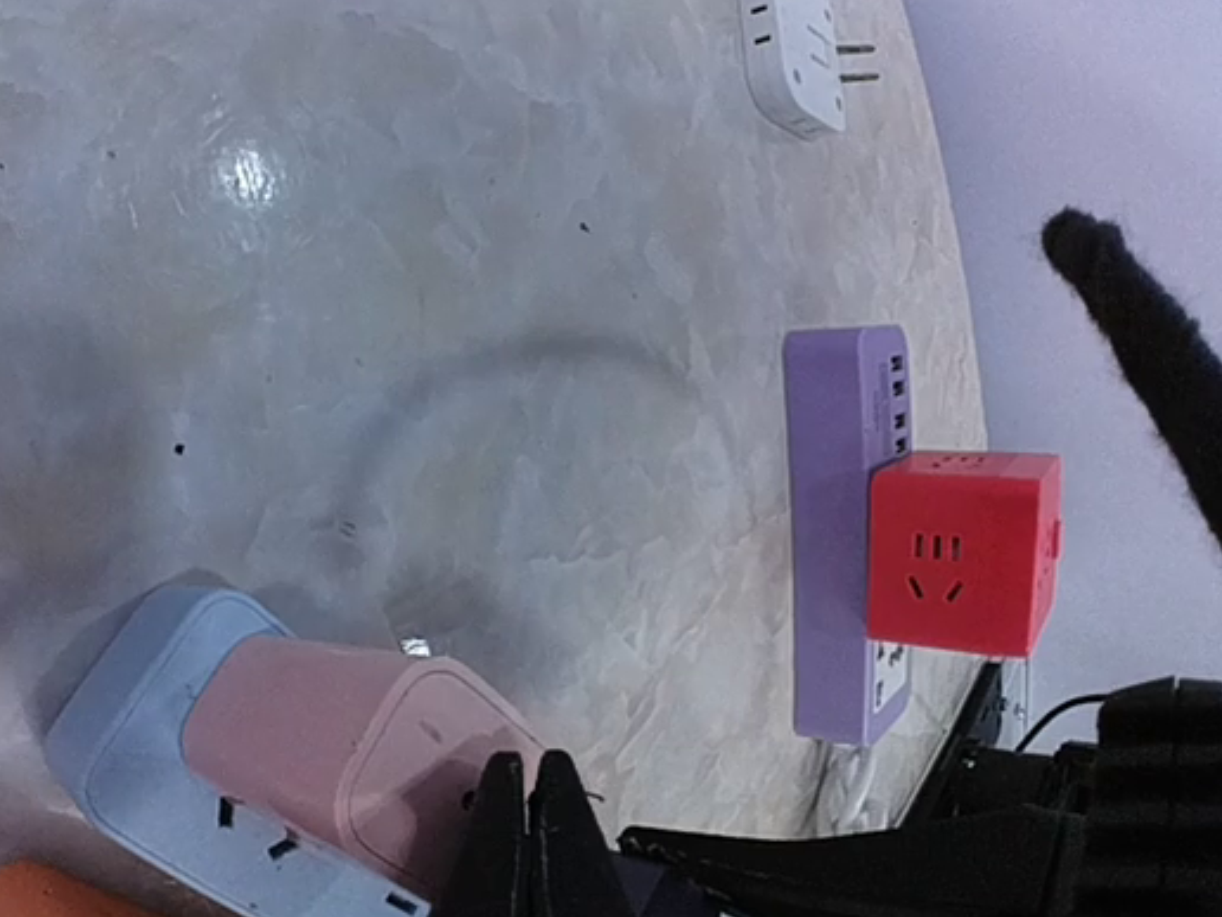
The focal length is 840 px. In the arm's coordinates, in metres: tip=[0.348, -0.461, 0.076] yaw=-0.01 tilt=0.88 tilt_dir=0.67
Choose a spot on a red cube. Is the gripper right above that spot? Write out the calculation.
Red cube: at (962, 553)
Going straight down, the gripper lands at: (256, 655)
Offset right in the image ≈ 0.199 m
Offset up in the image ≈ -0.003 m
Image right, in the arm's axes = (cos(yaw), sin(yaw)) = (cos(-0.01), sin(-0.01)) = (1.000, -0.010)
Image up, in the arm's axes = (-sin(yaw), cos(yaw)) = (0.010, 1.000)
Move = offset right * image right + offset up * image up = 0.199 * (1.000, -0.010) + (-0.003) * (0.010, 1.000) = (0.199, -0.005) m
Target = tip + move = (0.348, -0.461) + (0.199, -0.005) = (0.547, -0.466) m
Length of the move = sqrt(0.199^2 + (-0.005)^2) = 0.199 m
Lined up (within 0.02 m)? 0.199 >= 0.02, so no
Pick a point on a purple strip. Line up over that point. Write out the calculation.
Purple strip: at (839, 486)
Going straight down, the gripper lands at: (256, 655)
Offset right in the image ≈ 0.204 m
Offset up in the image ≈ 0.017 m
Image right, in the arm's axes = (cos(yaw), sin(yaw)) = (cos(-0.01), sin(-0.01)) = (1.000, -0.010)
Image up, in the arm's axes = (-sin(yaw), cos(yaw)) = (0.010, 1.000)
Move = offset right * image right + offset up * image up = 0.204 * (1.000, -0.010) + 0.017 * (0.010, 1.000) = (0.204, 0.015) m
Target = tip + move = (0.348, -0.461) + (0.204, 0.015) = (0.552, -0.446) m
Length of the move = sqrt(0.204^2 + 0.015^2) = 0.205 m
Lined up already (within 0.02 m)? 0.205 >= 0.02, so no
